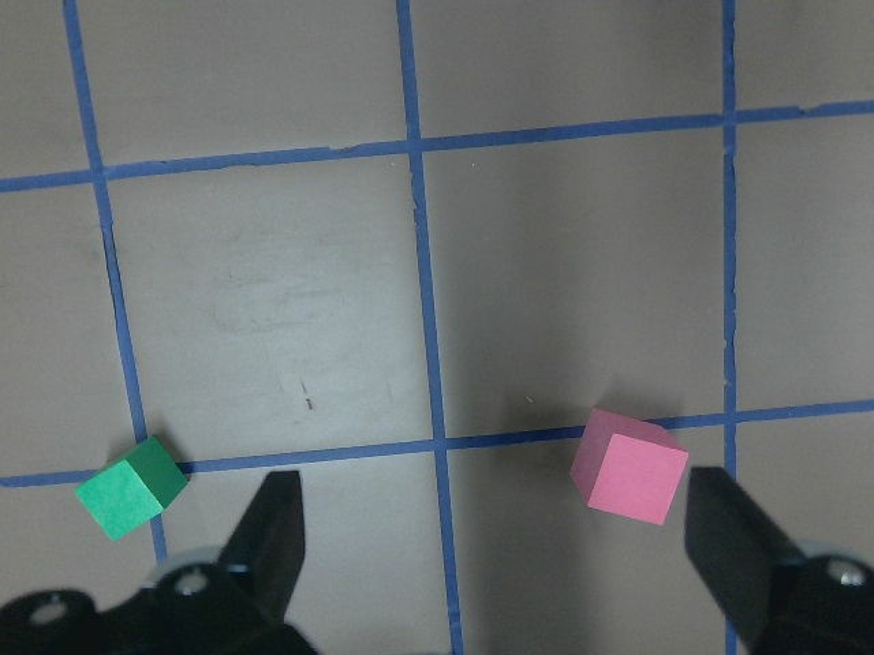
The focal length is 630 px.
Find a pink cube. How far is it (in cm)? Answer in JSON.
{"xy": [626, 471], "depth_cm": 46.6}
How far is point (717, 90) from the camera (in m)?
0.478
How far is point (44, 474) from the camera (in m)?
0.519
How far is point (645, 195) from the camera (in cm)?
48.9
